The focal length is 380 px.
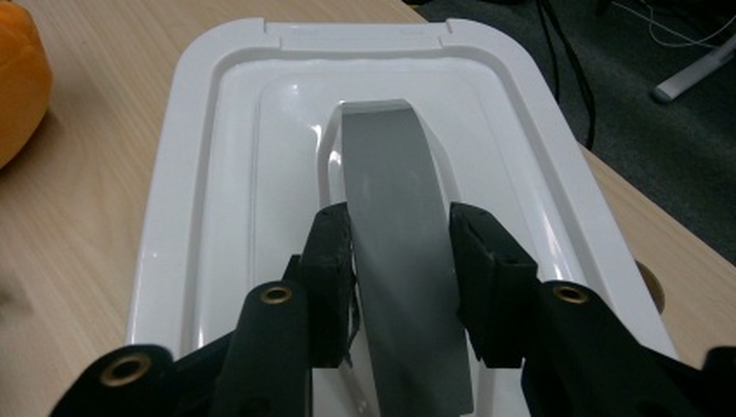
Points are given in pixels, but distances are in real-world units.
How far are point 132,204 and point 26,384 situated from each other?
12.1 centimetres

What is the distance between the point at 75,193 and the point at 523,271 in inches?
12.32

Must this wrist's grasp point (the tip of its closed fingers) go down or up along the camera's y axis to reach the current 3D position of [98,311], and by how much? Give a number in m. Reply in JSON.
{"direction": "down", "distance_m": 0.056}

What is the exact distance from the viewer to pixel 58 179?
27.5 cm

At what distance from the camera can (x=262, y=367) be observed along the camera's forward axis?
0.170ft

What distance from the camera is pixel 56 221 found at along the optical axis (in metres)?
0.260

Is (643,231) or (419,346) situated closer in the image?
(419,346)

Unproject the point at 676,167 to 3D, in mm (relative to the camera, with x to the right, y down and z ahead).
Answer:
(975, -132, 1176)

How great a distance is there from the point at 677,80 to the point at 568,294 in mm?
1707

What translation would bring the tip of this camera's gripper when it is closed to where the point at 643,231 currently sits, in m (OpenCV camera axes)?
(0.215, 0.010, 0.190)

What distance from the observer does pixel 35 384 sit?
21.4 centimetres

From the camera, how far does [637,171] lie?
1156 mm

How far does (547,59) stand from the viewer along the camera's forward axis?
1.365 meters

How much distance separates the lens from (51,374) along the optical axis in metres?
0.217

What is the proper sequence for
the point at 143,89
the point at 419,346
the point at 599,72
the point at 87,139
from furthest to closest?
the point at 599,72 → the point at 143,89 → the point at 87,139 → the point at 419,346

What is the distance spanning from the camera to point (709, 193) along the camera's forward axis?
113.9 cm

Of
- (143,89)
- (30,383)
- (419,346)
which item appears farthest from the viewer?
(143,89)

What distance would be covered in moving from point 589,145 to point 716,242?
431 mm

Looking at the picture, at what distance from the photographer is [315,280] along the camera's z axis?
0.073 meters

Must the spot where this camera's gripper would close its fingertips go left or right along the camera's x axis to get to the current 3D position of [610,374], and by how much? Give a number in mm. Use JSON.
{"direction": "right", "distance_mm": 25}

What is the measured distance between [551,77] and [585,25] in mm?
387

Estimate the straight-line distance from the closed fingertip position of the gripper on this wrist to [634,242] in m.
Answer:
0.275

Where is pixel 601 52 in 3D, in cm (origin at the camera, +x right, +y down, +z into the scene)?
(89.0, -59.3, 141.4)

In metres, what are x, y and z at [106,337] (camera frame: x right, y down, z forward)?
(-0.159, 0.079, 0.229)

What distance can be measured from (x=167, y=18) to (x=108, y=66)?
0.259ft

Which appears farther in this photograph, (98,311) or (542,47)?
(542,47)
